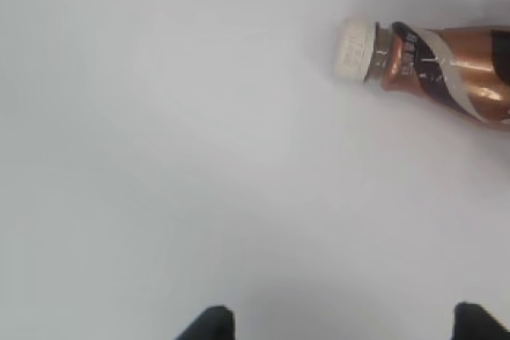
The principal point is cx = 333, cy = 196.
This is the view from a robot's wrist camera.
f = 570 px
### Determine the vector, in cm, from the camera's origin to the bottle, with components along x right, y up, z backward.
[7.6, 6.6, -30.1]

